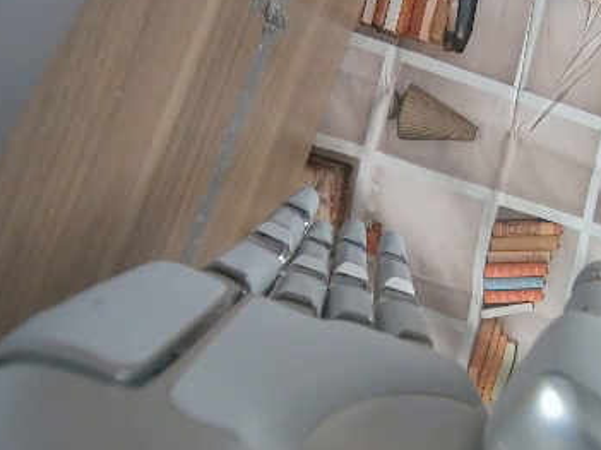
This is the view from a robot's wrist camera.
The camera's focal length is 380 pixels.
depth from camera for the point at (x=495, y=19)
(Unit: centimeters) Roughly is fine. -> Roughly 51 cm.
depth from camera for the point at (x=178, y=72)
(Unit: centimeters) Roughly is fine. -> Roughly 22 cm.
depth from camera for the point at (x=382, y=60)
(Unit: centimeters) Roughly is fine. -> Roughly 55 cm.
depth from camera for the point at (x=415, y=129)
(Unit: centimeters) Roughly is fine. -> Roughly 54 cm.
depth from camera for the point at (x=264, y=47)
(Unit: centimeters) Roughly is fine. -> Roughly 30 cm.
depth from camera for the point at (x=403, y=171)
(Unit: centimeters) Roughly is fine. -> Roughly 54 cm.
